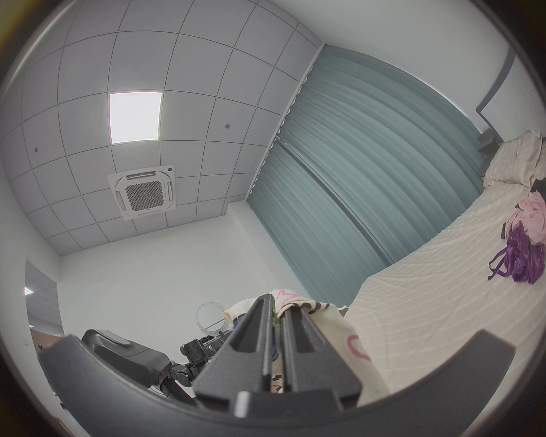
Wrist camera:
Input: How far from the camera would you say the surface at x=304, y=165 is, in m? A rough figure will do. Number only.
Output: 2.1
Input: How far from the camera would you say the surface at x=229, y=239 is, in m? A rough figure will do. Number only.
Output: 3.1
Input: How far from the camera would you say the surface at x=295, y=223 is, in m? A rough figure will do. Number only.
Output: 2.5
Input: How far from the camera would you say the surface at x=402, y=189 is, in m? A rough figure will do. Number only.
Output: 1.2
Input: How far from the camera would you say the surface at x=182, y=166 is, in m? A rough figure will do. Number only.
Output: 1.9
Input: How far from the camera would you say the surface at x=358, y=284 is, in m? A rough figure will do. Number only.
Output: 1.8
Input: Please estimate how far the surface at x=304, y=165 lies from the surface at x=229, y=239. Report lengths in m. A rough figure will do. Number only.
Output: 2.1
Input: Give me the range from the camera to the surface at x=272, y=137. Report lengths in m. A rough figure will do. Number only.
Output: 2.4
